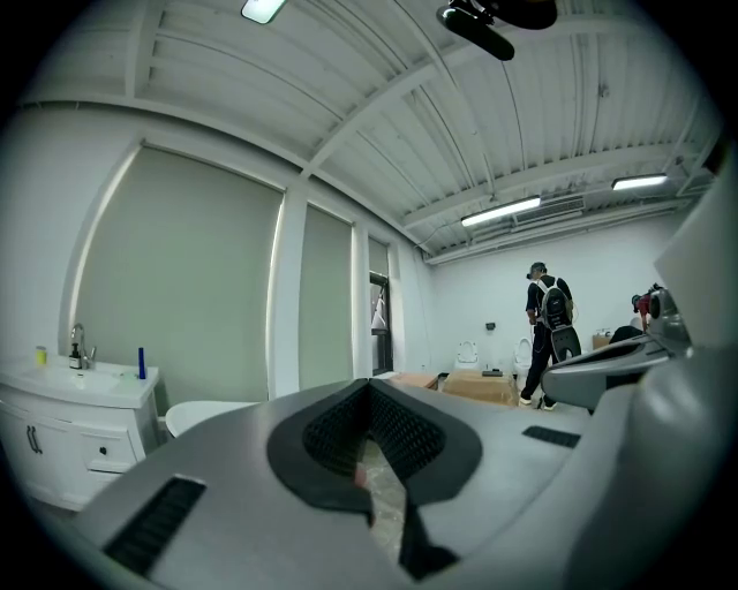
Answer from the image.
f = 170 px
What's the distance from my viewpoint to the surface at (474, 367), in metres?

2.71 m

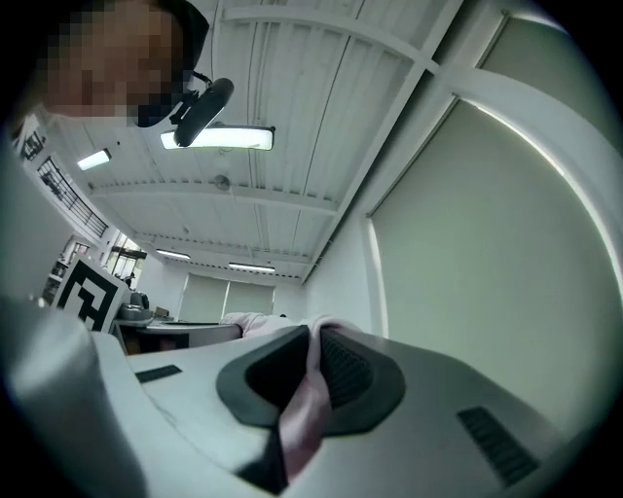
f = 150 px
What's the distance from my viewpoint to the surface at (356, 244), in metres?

1.77 m

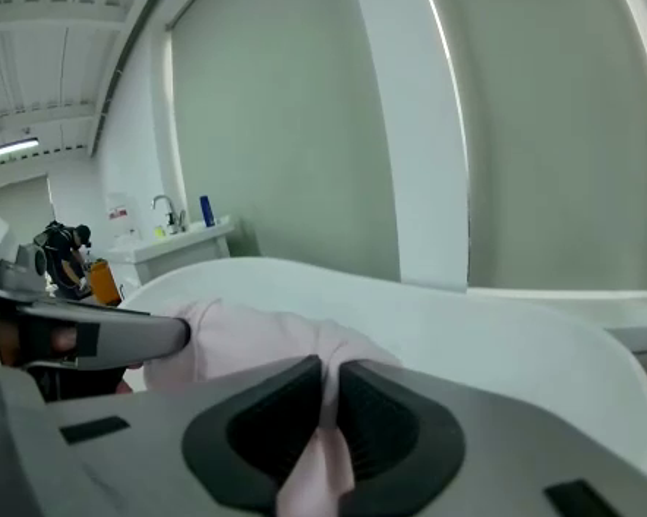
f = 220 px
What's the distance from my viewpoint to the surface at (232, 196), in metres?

1.26 m

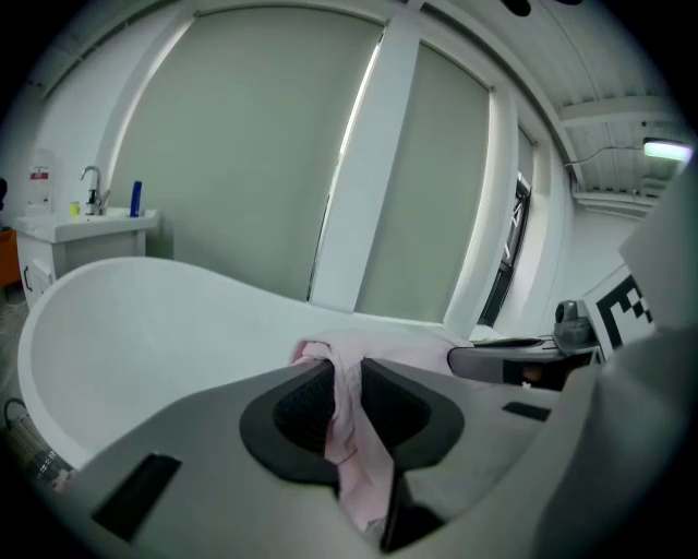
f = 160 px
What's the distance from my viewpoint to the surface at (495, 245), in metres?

0.83 m

